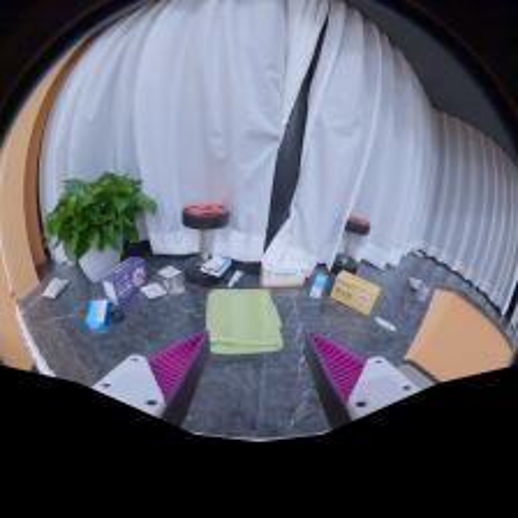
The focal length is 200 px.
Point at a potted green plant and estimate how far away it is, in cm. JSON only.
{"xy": [93, 223], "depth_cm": 45.0}
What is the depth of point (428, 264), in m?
1.227
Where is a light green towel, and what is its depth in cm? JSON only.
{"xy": [239, 320], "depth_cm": 52.7}
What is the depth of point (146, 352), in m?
0.406
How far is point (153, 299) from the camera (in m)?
0.591
